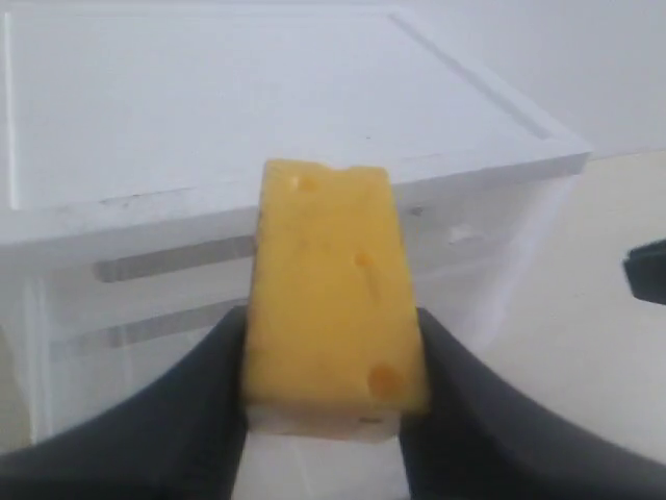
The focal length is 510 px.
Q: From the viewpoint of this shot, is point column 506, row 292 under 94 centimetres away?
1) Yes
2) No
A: 1
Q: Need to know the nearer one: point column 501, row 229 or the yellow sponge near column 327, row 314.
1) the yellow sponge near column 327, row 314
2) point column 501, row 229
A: 1
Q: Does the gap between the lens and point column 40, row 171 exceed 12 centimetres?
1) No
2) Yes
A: 2
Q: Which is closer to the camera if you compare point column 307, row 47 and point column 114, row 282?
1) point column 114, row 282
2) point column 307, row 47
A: 1
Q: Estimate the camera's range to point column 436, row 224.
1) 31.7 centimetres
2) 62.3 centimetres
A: 1
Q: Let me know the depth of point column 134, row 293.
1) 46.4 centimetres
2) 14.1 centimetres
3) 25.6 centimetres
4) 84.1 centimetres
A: 3
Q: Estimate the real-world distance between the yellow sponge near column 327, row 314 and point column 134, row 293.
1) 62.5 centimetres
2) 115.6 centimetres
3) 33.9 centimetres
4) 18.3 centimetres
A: 4
